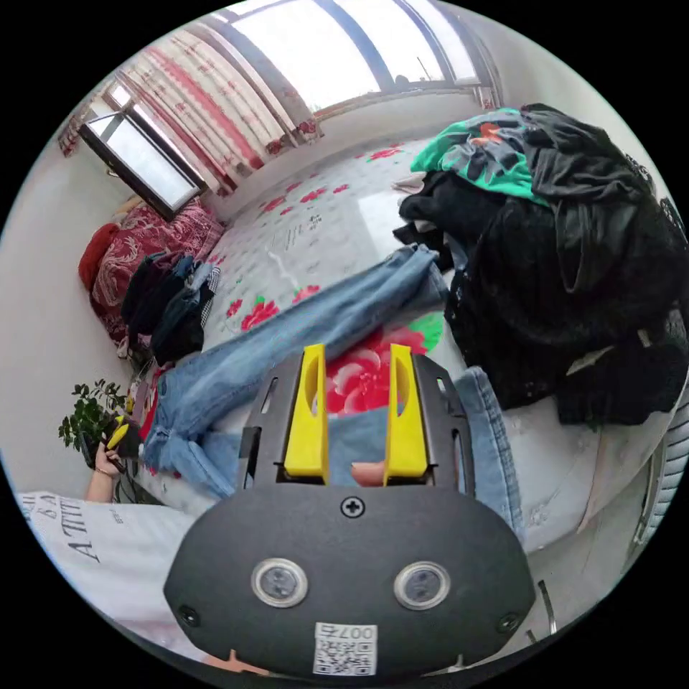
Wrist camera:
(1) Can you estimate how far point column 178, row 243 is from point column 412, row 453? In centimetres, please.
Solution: 157.9 centimetres
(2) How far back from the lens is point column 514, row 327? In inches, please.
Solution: 7.8 inches
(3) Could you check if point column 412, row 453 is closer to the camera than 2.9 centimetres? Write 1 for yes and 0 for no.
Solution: 0
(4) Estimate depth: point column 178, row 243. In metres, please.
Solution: 0.917 metres
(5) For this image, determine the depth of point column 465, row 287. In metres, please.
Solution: 0.278 metres
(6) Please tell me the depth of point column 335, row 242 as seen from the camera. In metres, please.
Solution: 0.541 metres
